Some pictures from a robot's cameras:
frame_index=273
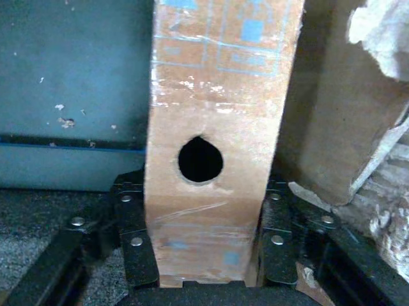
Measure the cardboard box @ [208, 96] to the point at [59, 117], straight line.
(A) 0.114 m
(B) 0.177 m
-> B
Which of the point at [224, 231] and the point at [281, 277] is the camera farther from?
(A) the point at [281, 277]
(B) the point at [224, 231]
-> B
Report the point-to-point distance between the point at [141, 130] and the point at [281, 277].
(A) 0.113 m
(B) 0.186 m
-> B
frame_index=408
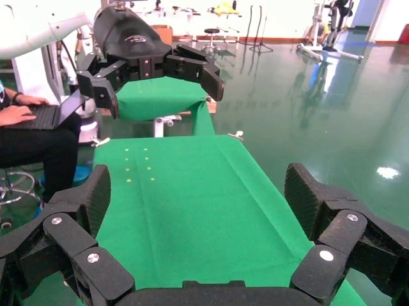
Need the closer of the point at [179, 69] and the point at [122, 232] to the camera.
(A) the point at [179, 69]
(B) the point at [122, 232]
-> A
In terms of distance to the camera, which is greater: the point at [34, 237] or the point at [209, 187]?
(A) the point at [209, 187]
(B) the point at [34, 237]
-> A
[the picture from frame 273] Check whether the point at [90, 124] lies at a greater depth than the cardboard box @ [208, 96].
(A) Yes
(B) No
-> A
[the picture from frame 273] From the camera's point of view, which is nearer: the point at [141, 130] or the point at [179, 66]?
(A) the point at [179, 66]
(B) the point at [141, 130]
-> A
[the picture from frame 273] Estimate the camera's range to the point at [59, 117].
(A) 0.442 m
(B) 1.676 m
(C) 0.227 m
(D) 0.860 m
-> C
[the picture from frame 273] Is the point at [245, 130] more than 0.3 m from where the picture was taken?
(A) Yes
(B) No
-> B
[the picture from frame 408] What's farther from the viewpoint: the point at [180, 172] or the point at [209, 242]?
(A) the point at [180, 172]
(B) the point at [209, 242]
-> A
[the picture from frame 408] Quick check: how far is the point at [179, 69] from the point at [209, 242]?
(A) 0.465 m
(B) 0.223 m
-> A
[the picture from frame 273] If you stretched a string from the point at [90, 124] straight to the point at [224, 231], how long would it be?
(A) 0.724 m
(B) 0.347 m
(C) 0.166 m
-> C
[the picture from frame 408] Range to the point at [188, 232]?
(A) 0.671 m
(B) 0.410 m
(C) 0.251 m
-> A
